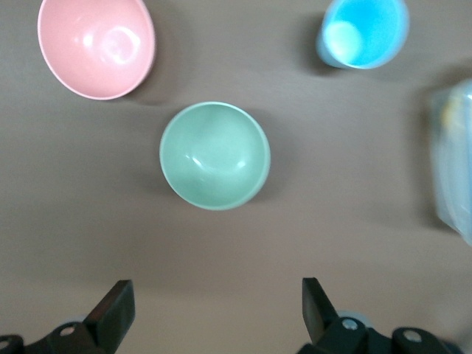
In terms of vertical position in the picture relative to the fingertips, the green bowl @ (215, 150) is further up.
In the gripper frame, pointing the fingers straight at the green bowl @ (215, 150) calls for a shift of 1.8 cm to the left and 7.0 cm up.
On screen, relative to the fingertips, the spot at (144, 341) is lower.
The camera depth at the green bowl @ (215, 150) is 40.3 cm.
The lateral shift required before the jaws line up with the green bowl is 1.8 cm to the left.
